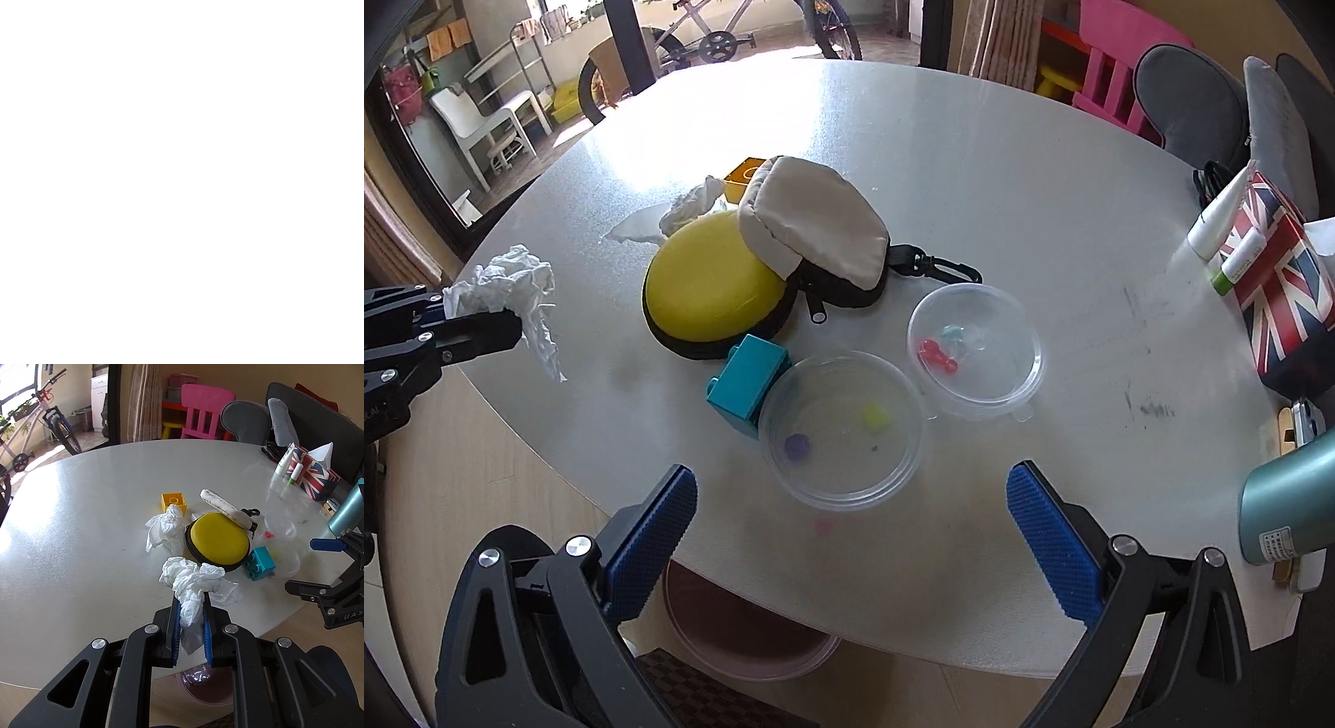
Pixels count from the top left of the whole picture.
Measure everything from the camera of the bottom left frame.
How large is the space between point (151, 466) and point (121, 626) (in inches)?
12.60

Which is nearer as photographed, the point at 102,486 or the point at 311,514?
the point at 102,486

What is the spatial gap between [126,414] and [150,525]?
1.39 meters

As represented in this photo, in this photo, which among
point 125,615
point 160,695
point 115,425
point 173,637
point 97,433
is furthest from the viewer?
point 97,433

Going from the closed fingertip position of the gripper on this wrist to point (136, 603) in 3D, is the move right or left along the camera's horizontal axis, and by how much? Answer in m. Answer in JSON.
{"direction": "left", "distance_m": 0.057}

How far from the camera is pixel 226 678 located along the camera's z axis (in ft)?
1.37

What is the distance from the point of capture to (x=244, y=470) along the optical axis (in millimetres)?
389

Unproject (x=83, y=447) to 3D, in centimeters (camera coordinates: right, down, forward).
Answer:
(-105.9, -105.1, 139.7)

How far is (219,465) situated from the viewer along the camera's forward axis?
382 mm

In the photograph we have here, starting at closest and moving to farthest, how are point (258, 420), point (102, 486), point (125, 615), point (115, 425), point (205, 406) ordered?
point (125, 615) → point (102, 486) → point (258, 420) → point (205, 406) → point (115, 425)

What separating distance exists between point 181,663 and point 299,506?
1.304 feet

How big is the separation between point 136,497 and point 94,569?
5.59 inches

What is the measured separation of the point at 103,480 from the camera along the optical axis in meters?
0.31

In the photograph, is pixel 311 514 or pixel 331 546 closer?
pixel 331 546

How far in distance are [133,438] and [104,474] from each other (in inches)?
44.63

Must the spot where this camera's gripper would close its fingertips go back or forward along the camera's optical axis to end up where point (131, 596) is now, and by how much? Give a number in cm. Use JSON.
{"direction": "forward", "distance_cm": 5.2}

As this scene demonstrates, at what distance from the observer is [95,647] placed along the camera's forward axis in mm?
63

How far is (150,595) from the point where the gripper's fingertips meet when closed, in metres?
0.07

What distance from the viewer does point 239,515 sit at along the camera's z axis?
193 mm

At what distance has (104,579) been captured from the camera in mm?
189

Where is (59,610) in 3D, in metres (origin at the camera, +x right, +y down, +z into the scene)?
(-0.147, 0.074, 0.156)

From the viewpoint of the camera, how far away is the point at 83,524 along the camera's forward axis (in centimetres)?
23.5

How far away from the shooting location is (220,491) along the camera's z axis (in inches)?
12.37

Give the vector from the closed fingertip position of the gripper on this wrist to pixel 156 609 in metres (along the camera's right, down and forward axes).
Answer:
(-0.035, 0.027, 0.047)

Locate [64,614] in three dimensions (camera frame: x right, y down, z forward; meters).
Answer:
(-0.140, 0.077, 0.156)

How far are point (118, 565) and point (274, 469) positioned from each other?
504 millimetres
